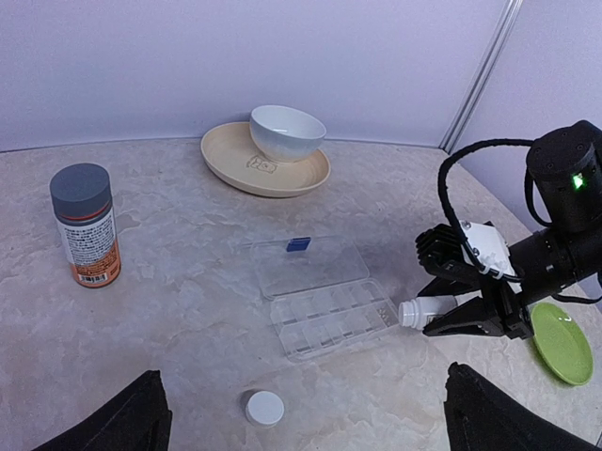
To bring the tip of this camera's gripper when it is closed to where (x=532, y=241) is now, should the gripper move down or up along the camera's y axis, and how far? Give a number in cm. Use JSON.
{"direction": "up", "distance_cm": 3.8}

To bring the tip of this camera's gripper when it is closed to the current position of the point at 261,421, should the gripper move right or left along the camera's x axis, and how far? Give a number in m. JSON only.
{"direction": "left", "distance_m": 0.031}

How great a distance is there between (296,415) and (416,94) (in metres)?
0.713

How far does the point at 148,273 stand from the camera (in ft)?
0.996

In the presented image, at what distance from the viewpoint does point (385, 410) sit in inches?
10.30

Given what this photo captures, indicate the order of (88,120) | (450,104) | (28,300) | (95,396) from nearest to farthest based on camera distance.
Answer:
(95,396) → (28,300) → (88,120) → (450,104)

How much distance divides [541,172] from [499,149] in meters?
0.693

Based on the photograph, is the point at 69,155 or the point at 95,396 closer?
the point at 95,396

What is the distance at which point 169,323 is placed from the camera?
10.68 inches

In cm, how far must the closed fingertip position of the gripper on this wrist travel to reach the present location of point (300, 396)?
18.5

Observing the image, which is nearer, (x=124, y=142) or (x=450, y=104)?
(x=124, y=142)

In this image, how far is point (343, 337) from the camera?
0.313 m

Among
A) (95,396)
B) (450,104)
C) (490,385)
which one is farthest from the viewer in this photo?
(450,104)

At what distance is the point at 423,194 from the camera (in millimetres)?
595

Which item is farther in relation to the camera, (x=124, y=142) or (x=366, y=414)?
(x=124, y=142)

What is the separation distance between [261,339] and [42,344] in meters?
0.200

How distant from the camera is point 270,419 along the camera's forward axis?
223mm

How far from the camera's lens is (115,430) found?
62 mm

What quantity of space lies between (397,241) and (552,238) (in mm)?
254

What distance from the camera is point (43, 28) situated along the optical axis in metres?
0.309

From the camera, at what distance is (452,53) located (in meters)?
0.663

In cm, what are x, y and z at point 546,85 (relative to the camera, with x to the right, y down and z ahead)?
(59.7, -34.5, 60.7)

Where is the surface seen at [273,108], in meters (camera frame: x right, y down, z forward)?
(-0.047, -0.194, 0.523)

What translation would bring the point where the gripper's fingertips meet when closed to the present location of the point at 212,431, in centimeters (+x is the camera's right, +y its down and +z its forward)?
(-6.9, 10.5, 11.7)

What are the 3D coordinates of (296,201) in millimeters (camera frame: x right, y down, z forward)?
(-7, -34, 464)

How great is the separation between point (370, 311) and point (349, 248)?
0.095 m

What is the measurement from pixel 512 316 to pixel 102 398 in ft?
1.067
